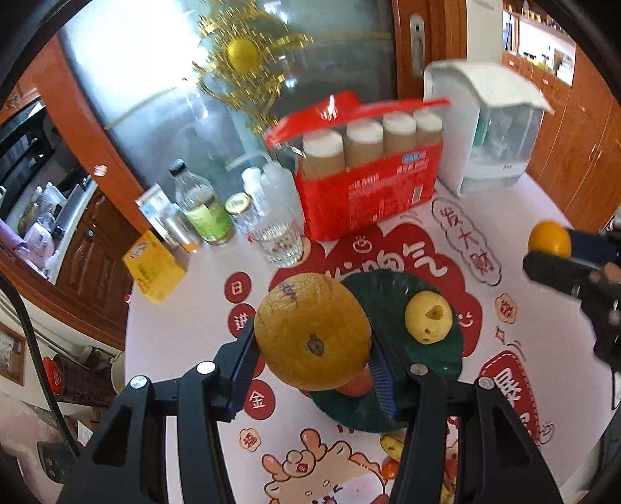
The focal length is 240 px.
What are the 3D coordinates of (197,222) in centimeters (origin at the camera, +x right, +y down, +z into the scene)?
(-21.0, -7.7, 41.2)

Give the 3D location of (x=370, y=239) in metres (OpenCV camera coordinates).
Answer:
(0.113, -0.043, 0.428)

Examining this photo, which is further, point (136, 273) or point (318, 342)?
point (136, 273)

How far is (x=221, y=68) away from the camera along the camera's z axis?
0.294 metres

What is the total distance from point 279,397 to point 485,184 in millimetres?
587

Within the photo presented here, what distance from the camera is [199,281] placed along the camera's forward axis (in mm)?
444

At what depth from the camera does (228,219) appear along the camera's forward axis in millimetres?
463

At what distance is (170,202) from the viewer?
44.3 centimetres

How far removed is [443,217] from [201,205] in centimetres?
46.8

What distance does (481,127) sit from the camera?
0.325 metres

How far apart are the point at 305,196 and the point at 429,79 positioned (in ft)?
1.155

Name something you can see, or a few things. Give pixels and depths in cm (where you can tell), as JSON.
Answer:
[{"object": "yellow apple", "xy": [429, 318], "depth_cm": 27.6}, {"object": "white dispenser", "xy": [489, 147], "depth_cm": 33.5}, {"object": "yellow box", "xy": [153, 268], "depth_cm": 42.5}, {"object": "drinking glass", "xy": [278, 242]}, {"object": "round table", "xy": [179, 330], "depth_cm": 39.2}, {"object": "red fruit", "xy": [355, 386], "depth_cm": 25.5}]

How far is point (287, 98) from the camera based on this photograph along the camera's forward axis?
0.381 m

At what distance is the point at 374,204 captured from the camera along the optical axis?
38.5 cm

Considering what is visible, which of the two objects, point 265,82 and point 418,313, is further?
point 265,82

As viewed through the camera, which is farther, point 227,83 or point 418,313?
point 227,83

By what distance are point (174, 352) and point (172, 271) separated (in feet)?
0.529

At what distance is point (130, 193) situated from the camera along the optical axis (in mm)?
400
